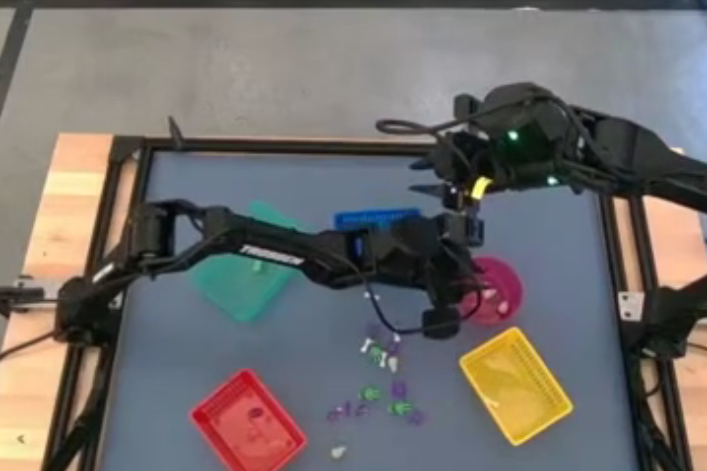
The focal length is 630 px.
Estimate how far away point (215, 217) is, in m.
0.75
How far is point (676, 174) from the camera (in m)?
0.64
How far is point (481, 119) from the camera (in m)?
0.76
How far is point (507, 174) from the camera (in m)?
0.70
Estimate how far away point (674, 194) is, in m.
0.65
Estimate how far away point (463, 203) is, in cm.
74.7
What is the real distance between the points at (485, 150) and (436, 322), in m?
0.29
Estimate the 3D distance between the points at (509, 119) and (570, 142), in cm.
7.2
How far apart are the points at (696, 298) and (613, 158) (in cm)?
33.5
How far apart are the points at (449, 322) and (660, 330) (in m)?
0.31
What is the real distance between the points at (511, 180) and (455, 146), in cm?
7.6
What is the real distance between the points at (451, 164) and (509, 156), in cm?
7.0
